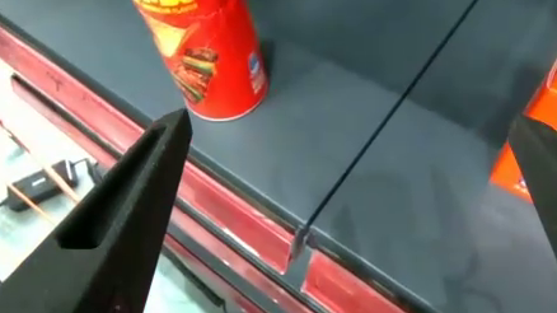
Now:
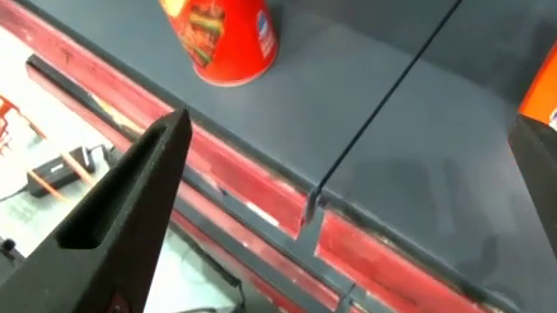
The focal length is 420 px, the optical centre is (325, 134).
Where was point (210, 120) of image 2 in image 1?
[200, 153]
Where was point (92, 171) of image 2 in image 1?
[75, 185]
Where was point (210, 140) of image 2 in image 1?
[200, 175]
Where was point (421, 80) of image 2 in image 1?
[407, 120]
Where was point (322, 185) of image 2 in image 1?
[310, 223]
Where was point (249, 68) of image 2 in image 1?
[240, 104]
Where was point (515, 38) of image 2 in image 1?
[498, 80]
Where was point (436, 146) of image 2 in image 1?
[421, 186]
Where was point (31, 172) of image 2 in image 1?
[11, 186]
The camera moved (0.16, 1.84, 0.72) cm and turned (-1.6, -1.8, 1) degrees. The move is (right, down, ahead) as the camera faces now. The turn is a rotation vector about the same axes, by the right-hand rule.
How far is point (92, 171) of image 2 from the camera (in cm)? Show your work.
Same point in image 1: (75, 185)
Lens distortion: small
Without the rotation = (75, 185) rotated by (1.6, 1.8, -1) degrees = (94, 176)
Disparity in y = 176 - 171 = 5 px, too small to triangulate
Estimated depth ~ 128.5 cm
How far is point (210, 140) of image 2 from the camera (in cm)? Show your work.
Same point in image 1: (200, 175)
Lens distortion: small
Without the rotation = (200, 175) rotated by (1.6, 1.8, -1) degrees = (215, 165)
Disparity in y = 165 - 140 = 25 px
Pixels from centre = 165 - 134 = 31 px
Depth = (focal length * move down - pixels from centre * move ahead) / disparity = (420 * 1.84 - 31 * 0.72) / 25 = (772.8 - 22.32) / 25 = 750.48 / 25 = 30.0 cm
